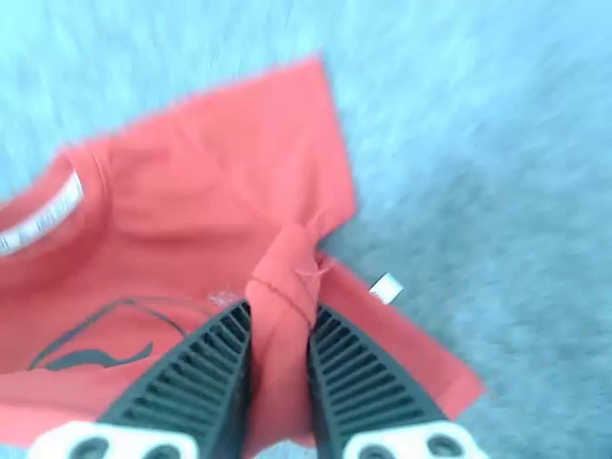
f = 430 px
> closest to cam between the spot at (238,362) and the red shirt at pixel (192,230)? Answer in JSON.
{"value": "spot at (238,362)"}
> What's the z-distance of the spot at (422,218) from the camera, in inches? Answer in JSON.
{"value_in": 10.9}
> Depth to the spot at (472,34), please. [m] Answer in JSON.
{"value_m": 0.280}
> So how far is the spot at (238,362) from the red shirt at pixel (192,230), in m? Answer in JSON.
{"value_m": 0.175}
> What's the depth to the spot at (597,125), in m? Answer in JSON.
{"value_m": 0.277}
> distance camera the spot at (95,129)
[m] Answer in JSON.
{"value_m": 0.284}
